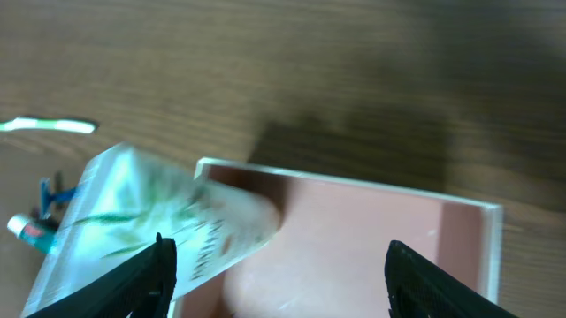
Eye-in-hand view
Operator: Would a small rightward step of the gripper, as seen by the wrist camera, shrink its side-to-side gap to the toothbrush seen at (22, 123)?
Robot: no
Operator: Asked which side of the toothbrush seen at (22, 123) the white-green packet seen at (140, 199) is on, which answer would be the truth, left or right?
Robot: right
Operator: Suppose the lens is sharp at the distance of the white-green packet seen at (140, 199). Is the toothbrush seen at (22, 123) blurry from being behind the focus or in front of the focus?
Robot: behind the focus
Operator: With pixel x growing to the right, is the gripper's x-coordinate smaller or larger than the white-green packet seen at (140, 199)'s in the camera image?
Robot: larger
